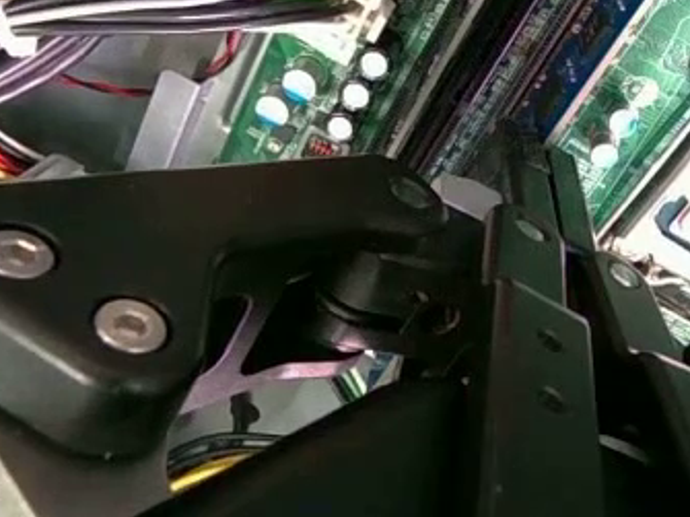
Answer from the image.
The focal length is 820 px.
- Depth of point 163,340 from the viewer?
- I'd say 0.08 m.
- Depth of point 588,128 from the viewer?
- I'd say 0.18 m.
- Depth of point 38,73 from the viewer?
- I'd say 0.15 m.
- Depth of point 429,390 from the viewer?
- I'd say 0.09 m.
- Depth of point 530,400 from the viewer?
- I'd say 0.08 m.
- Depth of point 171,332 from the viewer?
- I'd say 0.08 m.
